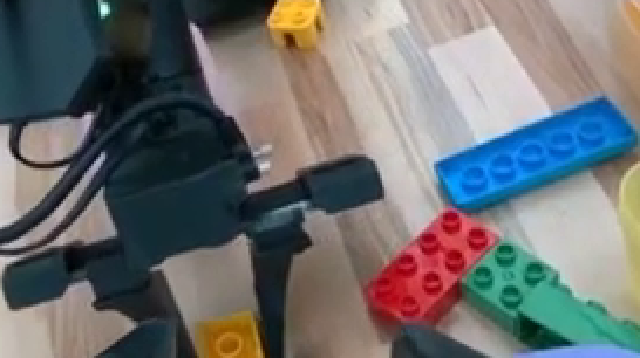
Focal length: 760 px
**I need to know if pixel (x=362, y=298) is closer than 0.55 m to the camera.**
yes

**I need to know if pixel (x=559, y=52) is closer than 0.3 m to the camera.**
no

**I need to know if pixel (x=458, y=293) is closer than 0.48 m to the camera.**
yes

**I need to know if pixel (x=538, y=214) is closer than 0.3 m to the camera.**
no

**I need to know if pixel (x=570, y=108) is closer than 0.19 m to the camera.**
no

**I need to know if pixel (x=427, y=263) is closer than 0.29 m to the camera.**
no

